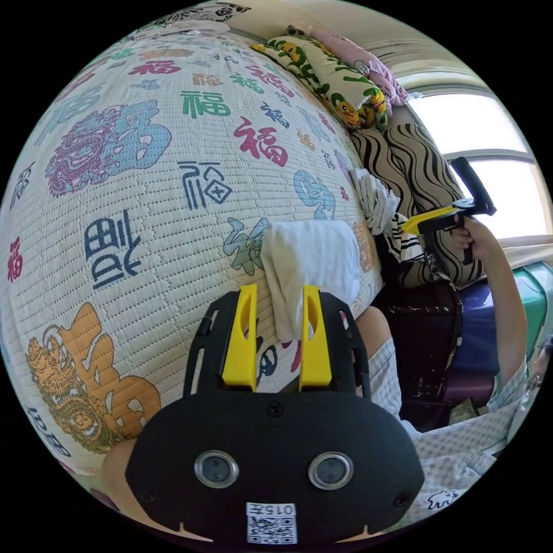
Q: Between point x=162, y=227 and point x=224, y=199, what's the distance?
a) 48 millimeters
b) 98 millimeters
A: b
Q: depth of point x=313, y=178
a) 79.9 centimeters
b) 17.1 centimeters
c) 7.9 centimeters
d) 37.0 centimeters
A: d
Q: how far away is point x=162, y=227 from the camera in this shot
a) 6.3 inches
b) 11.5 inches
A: a
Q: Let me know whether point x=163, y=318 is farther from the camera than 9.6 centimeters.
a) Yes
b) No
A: a
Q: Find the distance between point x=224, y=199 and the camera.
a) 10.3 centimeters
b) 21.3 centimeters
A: b
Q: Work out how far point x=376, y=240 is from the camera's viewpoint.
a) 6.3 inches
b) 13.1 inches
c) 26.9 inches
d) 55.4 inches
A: c
